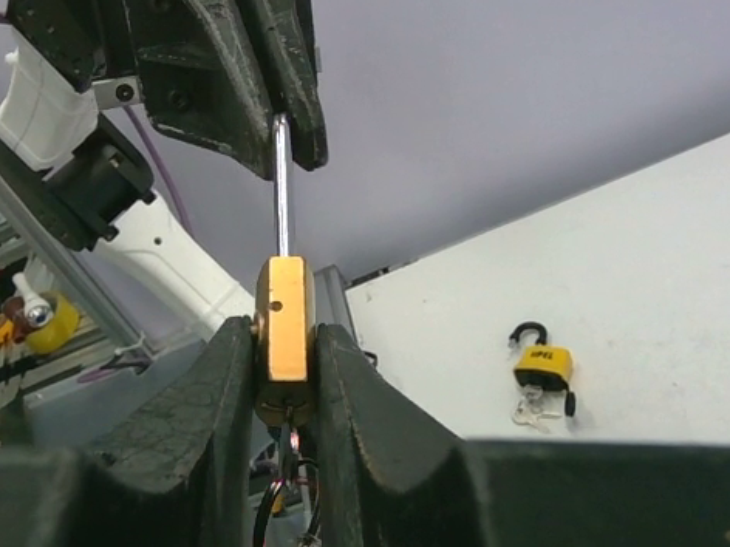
Give me the range from the camera to pixel (611, 289). In mm, please. A rough figure will do. Number only. Answer: 728
Is pixel (597, 493) more than 19 millimeters from where the picture was taken? Answer: yes
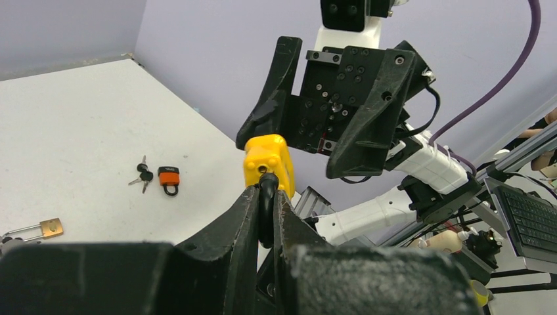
Give me the range from the camera to pixel (50, 54). In mm, please. A rough figure will do. Number only. Answer: 705
Is pixel (348, 168) more than 100 millimeters from where the picture was taken? Answer: yes
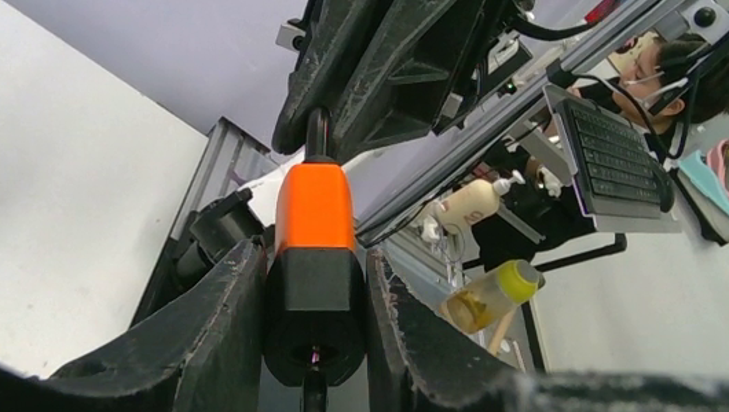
Give me the range from the camera to pixel (685, 275). In mm, please. A rough figure will do. Number only. Answer: 2453
Is pixel (69, 133) more than 1200 millimeters from where the picture was taken? Answer: no
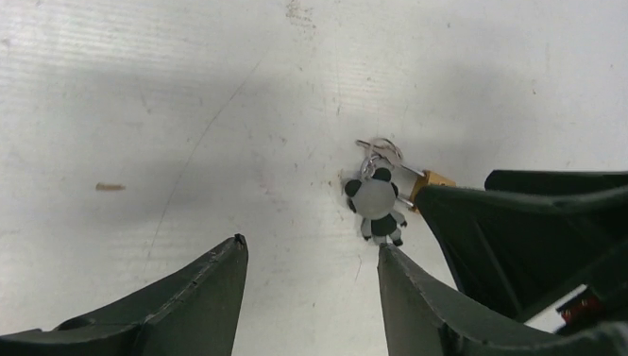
Give me the range from the camera to pixel (523, 0). In mm, please. A rough figure will do. Number only. Answer: 296
Is pixel (407, 250) more than 700 millimeters from where the picture was taken? Answer: no
